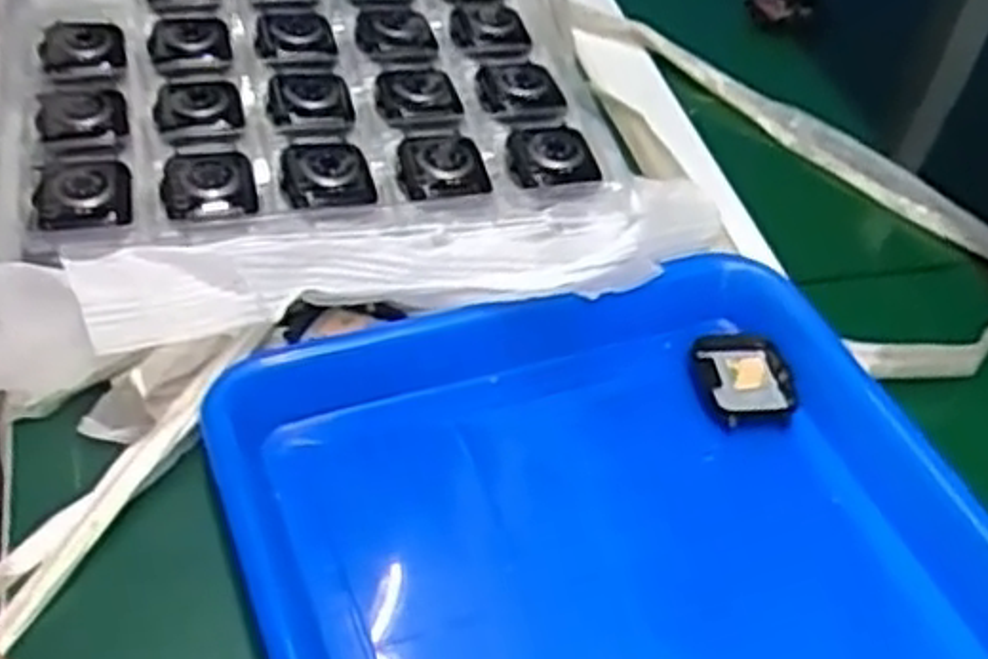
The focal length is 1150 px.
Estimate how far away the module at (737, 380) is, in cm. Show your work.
Edges: (693, 379), (792, 379)
Actual size ≈ 4.1 cm
Size in the image = 792 − 693 = 99 px
Distance = focal length × actual size / size in the image = 1150 × 4.1 / 99 = 47.6 cm
